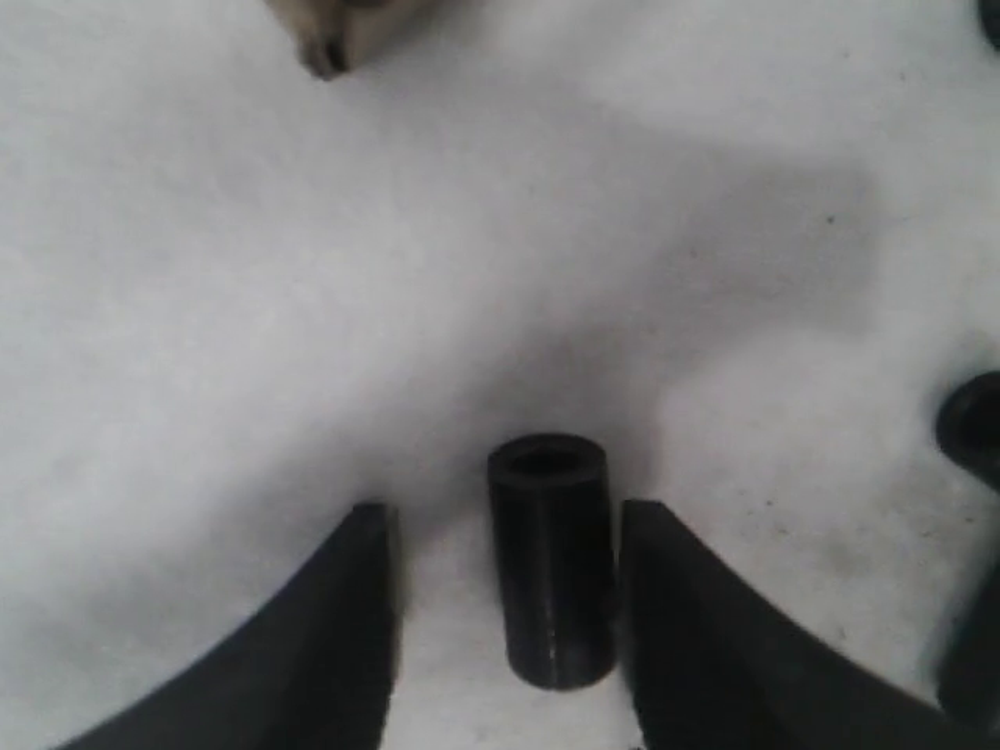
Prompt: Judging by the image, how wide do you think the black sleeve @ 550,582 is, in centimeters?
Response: Around 1.7 centimeters, I'd say.

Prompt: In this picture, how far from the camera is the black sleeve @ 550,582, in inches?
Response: The black sleeve @ 550,582 sits about 4.4 inches away.

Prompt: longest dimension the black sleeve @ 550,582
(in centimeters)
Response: Looks like 3.8 centimeters.

